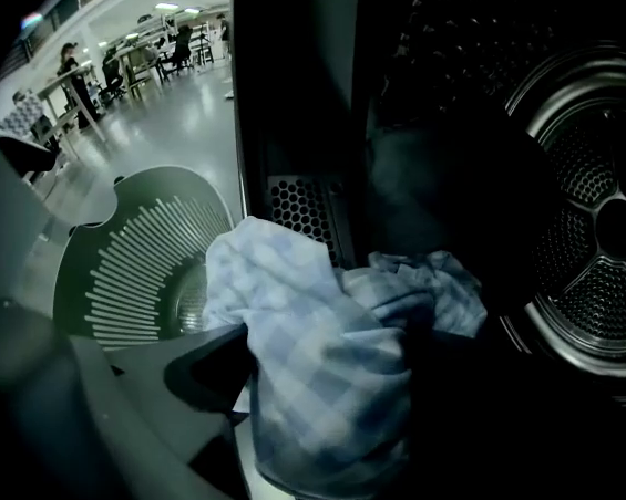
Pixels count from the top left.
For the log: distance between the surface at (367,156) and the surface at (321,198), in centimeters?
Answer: That's roughly 5.9 centimeters.
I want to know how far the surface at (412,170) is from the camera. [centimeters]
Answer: The depth is 10.9 centimeters.
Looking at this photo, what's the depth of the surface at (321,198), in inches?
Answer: It's about 4.4 inches away.
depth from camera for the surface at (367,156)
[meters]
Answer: Estimated at 0.124 meters.
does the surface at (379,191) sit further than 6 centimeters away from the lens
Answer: yes
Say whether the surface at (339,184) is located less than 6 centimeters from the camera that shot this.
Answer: no
